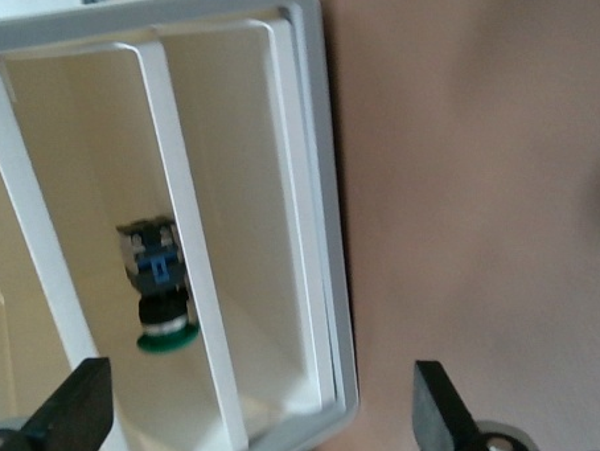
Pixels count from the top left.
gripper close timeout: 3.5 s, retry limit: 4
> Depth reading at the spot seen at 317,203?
About 11.5 inches
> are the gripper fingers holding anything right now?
No, nothing between them.
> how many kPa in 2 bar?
200 kPa
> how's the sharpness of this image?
A bit soft and blurry.
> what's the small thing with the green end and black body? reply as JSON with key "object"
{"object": "push button"}
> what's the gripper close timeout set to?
The gripper close timeout is 3.5 s.
